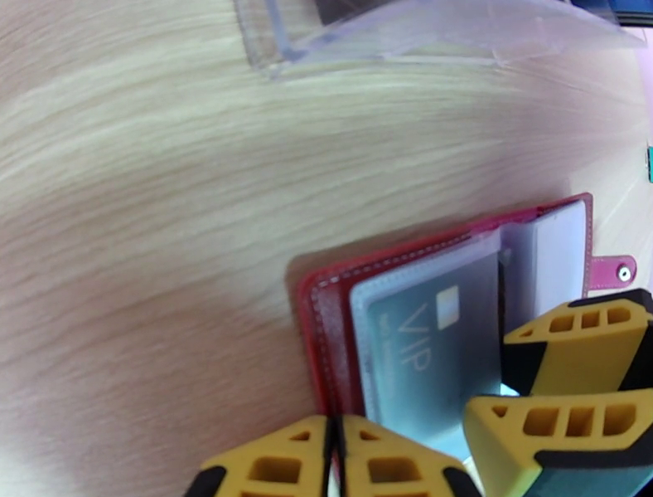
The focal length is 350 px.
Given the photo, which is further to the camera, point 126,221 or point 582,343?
point 582,343

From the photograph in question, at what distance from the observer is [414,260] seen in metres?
0.09

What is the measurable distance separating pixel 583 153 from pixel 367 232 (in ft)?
0.53

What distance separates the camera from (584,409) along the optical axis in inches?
2.50

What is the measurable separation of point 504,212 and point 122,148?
0.397ft

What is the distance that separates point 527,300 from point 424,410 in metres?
0.06

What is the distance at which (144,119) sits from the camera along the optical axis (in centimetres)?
6.0

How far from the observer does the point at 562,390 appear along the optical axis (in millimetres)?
96

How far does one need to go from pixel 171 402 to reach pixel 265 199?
0.173 feet

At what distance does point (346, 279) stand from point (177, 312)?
0.04 metres

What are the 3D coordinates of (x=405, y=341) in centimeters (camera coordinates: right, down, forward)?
(2.1, 2.5, 8.9)

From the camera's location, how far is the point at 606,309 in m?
0.09

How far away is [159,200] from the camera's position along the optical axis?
65 millimetres

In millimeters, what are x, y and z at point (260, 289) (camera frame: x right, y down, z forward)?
(-15, 9, 77)

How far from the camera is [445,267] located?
0.09m

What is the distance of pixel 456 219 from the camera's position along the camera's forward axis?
10.4 cm

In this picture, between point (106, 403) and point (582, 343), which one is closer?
point (106, 403)

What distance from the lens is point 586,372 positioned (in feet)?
0.29

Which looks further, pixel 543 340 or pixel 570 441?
pixel 543 340

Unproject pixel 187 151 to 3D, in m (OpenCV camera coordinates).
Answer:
(-0.028, -0.020, 0.066)

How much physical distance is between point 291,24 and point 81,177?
0.187 feet
